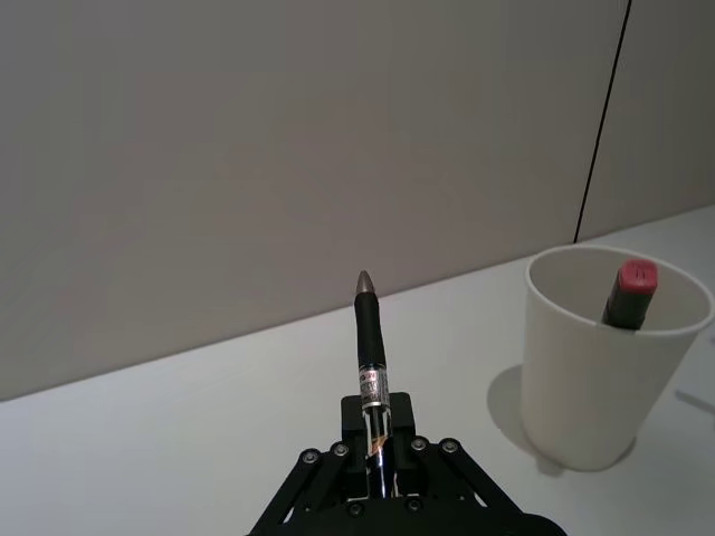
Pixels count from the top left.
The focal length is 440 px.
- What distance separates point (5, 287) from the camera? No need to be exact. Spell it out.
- twenty-eight centimetres
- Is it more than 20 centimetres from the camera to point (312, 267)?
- yep
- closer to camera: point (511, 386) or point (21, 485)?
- point (21, 485)
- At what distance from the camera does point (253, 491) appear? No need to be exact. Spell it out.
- twenty-five centimetres
